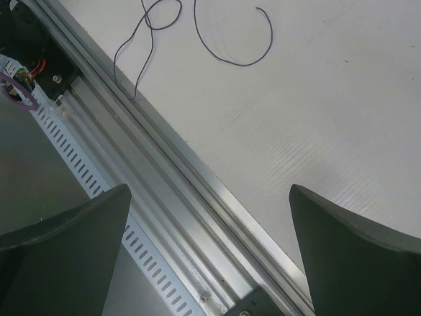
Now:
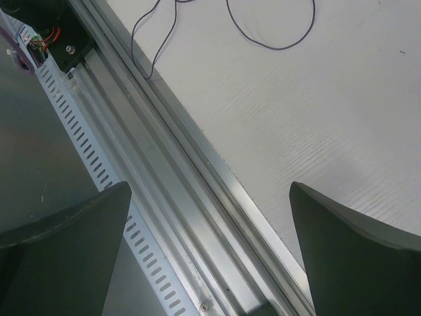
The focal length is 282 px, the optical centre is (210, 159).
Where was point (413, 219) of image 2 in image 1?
[370, 198]
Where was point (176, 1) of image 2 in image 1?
[152, 29]
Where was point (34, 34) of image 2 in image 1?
[20, 67]
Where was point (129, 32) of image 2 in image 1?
[111, 59]
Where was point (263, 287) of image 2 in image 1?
[253, 274]
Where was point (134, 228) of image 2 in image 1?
[133, 236]
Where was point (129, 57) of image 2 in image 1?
[113, 81]
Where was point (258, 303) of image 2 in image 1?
[250, 288]
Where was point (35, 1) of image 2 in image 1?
[21, 38]
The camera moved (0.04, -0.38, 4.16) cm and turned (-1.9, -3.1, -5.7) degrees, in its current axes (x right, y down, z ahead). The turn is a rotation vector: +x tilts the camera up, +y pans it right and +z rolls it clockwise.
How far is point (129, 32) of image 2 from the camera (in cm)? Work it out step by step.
Match in image 1: (111, 59)
Lens distortion: small
Without the rotation = (111, 59) rotated by (1.9, 3.1, 5.7) degrees = (137, 41)
Disparity in y = 41 - 32 = 9 px, too small to triangulate
Depth by eye ≈ 39.1 cm
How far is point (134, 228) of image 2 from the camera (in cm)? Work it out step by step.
Match in image 1: (133, 236)
Lens distortion: small
Without the rotation = (133, 236) rotated by (1.9, 3.1, 5.7) degrees = (143, 218)
Disparity in y = 218 - 228 = -10 px
Pixels from centre = 218 - 159 = 59 px
Depth = (focal length · move down - pixels from centre · move ahead) / disparity = (282 · (-0.38) - 59 · 4.16) / (-10) = (-107.16 - 245.44) / (-10) = -352.6 / (-10) = 35.3 cm
